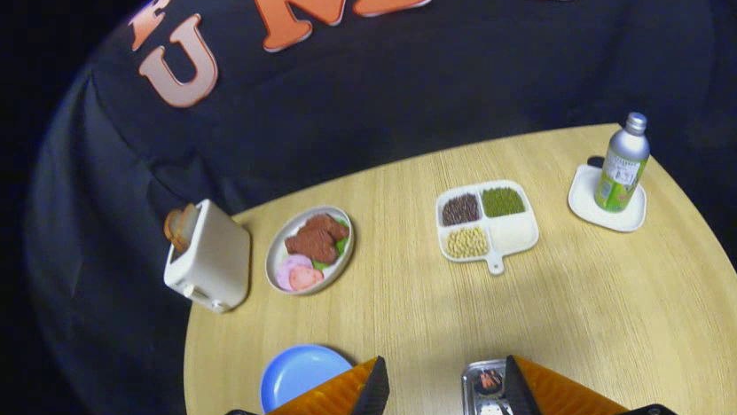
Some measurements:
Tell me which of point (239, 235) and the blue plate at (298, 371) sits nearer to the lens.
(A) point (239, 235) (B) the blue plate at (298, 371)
(B)
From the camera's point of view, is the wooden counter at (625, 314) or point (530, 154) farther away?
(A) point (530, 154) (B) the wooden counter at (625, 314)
(A)
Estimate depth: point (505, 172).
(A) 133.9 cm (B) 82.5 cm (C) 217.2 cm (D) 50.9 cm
(D)
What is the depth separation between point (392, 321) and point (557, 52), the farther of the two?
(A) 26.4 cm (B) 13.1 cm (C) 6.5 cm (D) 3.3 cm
(C)
